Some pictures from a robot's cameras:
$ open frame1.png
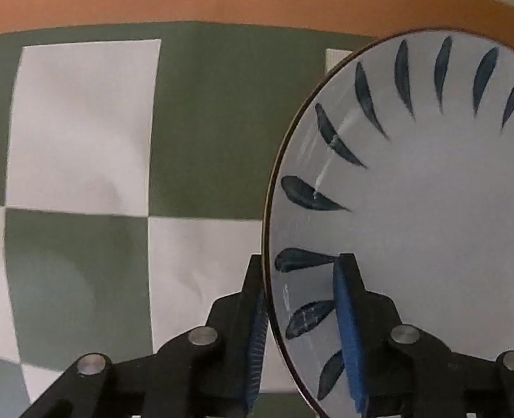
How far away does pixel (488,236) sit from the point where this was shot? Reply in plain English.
From where the picture was taken, pixel (488,236) is about 13.7 centimeters away.
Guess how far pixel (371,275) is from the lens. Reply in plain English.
In camera coordinates, pixel (371,275) has a depth of 13.0 centimeters.
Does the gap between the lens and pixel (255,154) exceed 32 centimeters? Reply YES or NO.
NO
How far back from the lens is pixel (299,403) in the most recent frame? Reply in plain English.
The scene depth at pixel (299,403) in the most recent frame is 16.6 centimeters.
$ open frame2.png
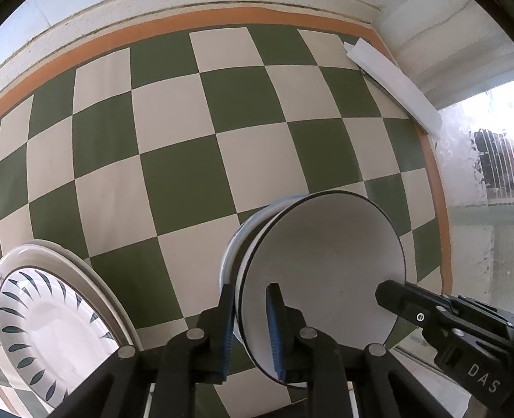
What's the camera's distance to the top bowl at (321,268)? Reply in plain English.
Relative to the camera, the top bowl at (321,268) sits at a depth of 14.0 centimeters.
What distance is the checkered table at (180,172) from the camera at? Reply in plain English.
The z-distance from the camera to the checkered table at (180,172) is 19.9 centimeters.
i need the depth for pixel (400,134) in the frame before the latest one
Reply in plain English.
The photo places pixel (400,134) in the frame before the latest one at a depth of 12.6 centimeters.
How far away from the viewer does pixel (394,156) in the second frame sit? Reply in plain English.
Relative to the camera, pixel (394,156) in the second frame sits at a depth of 26.3 centimeters.
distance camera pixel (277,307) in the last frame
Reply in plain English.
Pixel (277,307) in the last frame sits 9.1 centimeters from the camera.
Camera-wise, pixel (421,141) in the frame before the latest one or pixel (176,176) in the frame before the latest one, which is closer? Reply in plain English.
Measured from the camera, the closer of pixel (421,141) in the frame before the latest one and pixel (176,176) in the frame before the latest one is pixel (421,141) in the frame before the latest one.
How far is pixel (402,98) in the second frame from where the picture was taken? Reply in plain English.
The photo places pixel (402,98) in the second frame at a depth of 26.2 centimeters.
